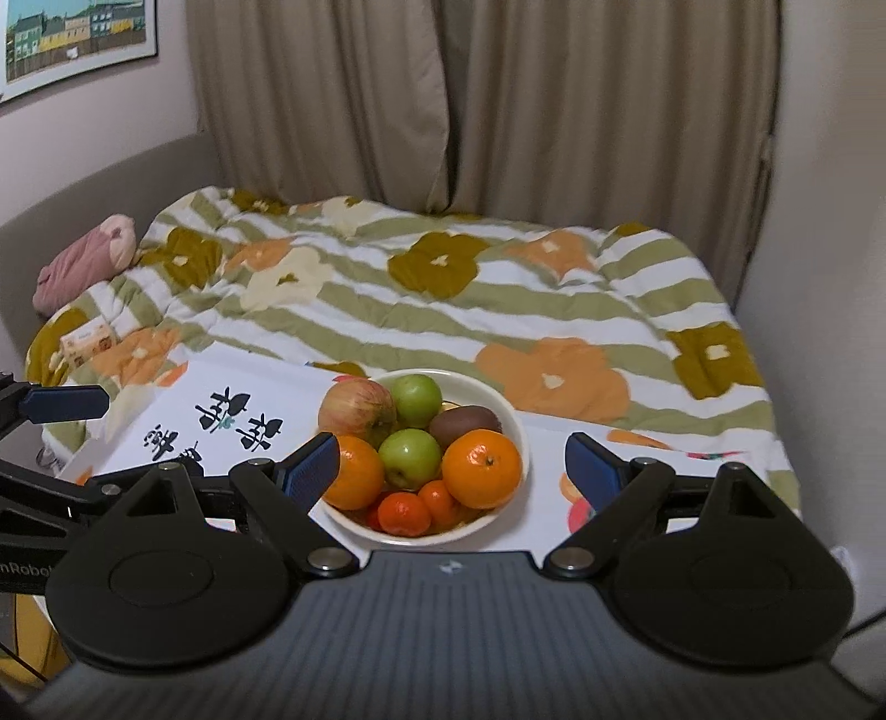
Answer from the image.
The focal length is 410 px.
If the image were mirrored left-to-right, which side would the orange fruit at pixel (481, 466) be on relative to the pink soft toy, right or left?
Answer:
left
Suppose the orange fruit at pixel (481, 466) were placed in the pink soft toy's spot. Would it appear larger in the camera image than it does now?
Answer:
no
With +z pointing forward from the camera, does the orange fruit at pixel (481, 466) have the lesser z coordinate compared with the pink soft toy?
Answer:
yes
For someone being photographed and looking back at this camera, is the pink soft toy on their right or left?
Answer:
right
